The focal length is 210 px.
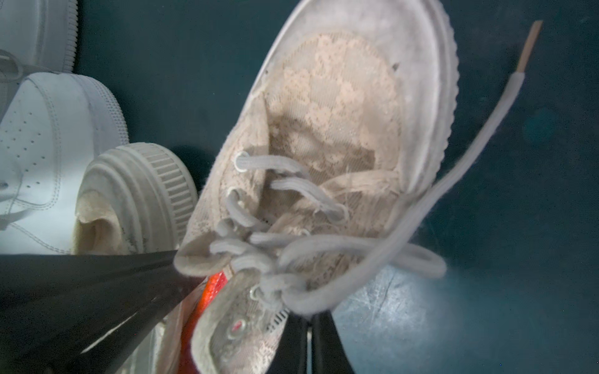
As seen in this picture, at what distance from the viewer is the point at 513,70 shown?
99 mm

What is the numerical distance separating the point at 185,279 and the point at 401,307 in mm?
126

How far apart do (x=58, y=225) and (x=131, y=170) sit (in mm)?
121

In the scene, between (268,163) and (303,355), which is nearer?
(303,355)

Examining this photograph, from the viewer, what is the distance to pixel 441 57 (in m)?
0.070

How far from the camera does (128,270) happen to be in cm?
9.6

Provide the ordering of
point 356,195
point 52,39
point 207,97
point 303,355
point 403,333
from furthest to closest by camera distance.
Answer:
point 52,39
point 207,97
point 403,333
point 356,195
point 303,355

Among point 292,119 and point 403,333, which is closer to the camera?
point 292,119

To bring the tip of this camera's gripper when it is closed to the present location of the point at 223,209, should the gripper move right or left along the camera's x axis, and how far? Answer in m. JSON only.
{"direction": "left", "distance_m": 0.039}

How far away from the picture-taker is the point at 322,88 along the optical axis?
0.094m

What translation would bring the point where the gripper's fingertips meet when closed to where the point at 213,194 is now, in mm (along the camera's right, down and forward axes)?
(-45, -46, 12)

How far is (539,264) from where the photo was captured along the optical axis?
102 mm

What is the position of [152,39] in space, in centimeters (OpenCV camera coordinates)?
(-13.2, -12.1, 18.6)

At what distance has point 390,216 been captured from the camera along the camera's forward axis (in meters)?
0.079

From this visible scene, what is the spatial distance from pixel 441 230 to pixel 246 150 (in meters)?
0.112

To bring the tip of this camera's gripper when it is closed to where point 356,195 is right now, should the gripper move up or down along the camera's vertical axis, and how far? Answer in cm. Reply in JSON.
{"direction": "up", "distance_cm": 4.7}

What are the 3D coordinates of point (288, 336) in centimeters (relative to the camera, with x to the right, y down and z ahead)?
(-0.4, 4.6, 6.9)

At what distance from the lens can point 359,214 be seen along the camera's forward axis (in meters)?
0.083

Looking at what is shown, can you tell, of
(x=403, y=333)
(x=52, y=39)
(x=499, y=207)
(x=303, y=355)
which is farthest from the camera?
(x=52, y=39)

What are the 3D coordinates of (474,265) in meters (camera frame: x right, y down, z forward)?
(0.093, 0.040, 0.112)

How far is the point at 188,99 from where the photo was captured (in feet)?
0.578

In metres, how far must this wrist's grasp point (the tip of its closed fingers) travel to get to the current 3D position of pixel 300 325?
0.022

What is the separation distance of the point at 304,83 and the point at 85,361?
146 millimetres

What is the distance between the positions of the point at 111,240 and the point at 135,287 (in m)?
0.080

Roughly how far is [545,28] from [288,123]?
4.81 inches

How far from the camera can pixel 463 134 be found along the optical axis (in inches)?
4.27
